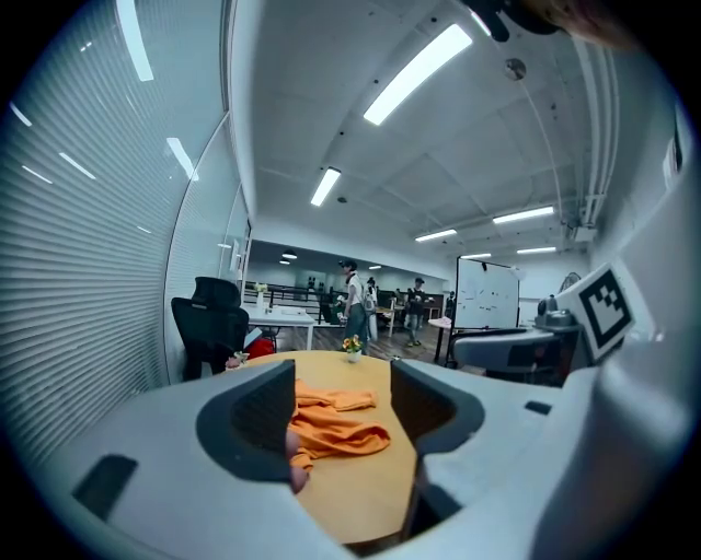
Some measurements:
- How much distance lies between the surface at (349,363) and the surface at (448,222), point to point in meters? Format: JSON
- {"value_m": 5.21}
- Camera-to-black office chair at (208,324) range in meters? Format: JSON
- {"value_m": 0.75}
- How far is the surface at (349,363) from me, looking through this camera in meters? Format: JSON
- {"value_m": 0.89}
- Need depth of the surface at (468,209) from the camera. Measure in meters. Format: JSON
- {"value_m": 3.55}
